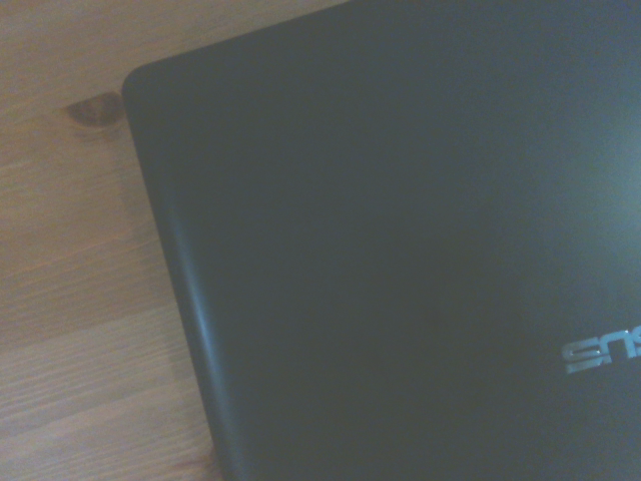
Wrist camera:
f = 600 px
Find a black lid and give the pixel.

(380, 241)

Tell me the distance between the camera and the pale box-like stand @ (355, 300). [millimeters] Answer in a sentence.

The camera can't see the pale box-like stand from here.

